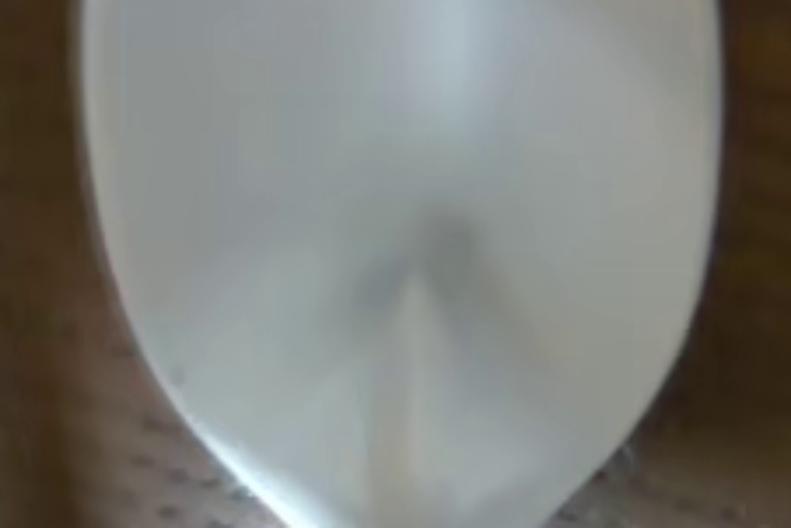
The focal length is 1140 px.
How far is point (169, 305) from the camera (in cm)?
7.5
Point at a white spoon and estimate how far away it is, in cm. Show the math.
Position in the image: (400, 50)
Edge pixels: (127, 314), (687, 314)
Apparent size = 687 - 127 = 560 px
Physical size ~ 3.7 cm
Distance = focal length * physical size / apparent size = 1140 * 3.7 / 560 = 7.5 cm
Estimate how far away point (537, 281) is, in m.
0.076
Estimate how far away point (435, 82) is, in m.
0.070
